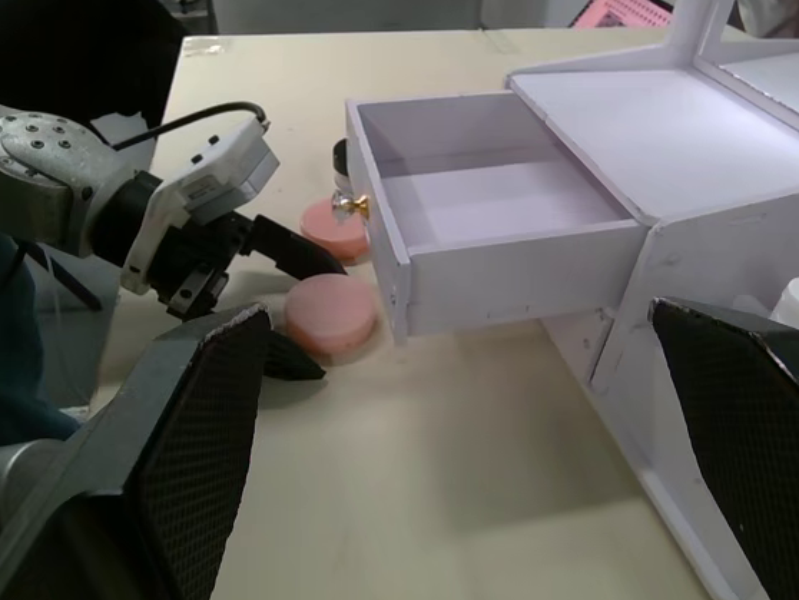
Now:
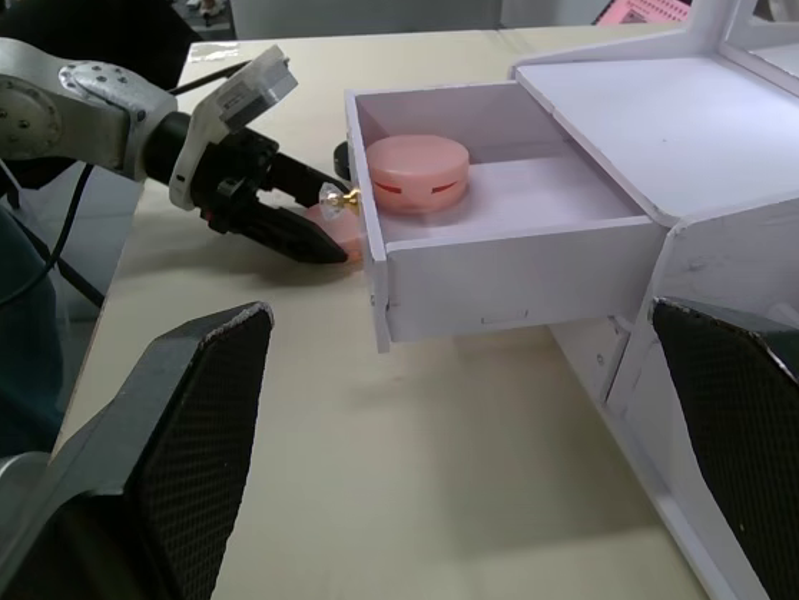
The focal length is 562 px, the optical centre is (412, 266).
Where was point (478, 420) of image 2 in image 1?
[478, 401]
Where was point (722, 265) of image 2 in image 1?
[695, 261]
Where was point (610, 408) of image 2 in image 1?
[594, 388]
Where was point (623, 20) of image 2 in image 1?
[601, 22]
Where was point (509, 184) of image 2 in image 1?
[503, 186]
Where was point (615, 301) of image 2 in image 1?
[602, 293]
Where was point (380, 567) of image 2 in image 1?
[395, 532]
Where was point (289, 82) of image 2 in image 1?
moved
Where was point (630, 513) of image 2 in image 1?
[615, 481]
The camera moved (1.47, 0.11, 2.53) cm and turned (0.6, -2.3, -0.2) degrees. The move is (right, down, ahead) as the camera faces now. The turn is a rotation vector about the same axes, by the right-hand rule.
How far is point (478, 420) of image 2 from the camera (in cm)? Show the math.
In image 1: (478, 401)
Lens distortion: small
Corrected for the turn = (478, 401) rotated by (-0.6, 2.3, 0.2) degrees = (501, 408)
Shift in x = 501 − 478 = 23 px
Pixels from centre = 501 − 412 = 89 px
Depth = (focal length × move right − pixels from centre × move ahead) ÷ shift = (562 × 1.47 − 89 × 2.53) ÷ 23 = (826.14 − 225.17) ÷ 23 = 600.97 ÷ 23 = 26.1 cm
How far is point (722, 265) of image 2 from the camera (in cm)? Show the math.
In image 1: (695, 261)
Lens distortion: small
Corrected for the turn = (695, 261) rotated by (-0.6, 2.3, 0.2) degrees = (724, 268)
Shift in y = 268 − 265 = 3 px, too small to triangulate
Depth by eye ≈ 21.2 cm
